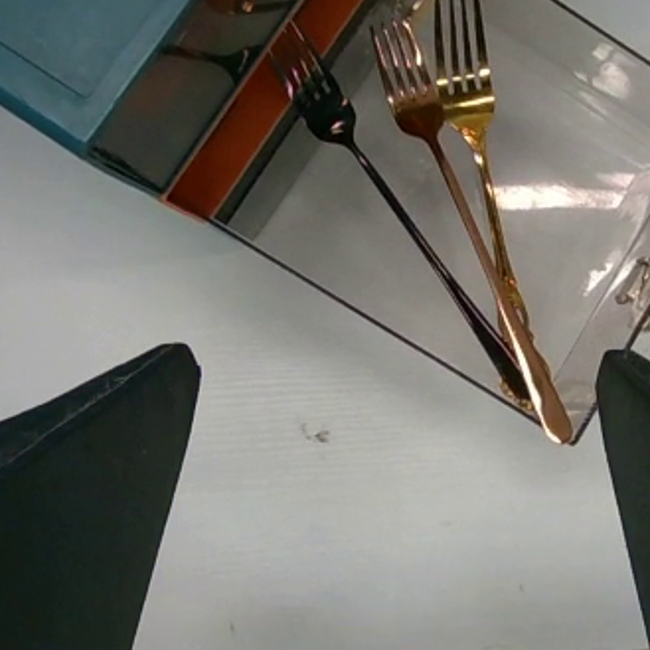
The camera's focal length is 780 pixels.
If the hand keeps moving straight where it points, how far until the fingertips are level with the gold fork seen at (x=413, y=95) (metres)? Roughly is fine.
0.21 metres

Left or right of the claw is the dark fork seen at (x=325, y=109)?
left

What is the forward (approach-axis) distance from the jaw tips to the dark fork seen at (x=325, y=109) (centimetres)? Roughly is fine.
22 centimetres

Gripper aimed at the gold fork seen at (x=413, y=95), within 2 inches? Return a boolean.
false

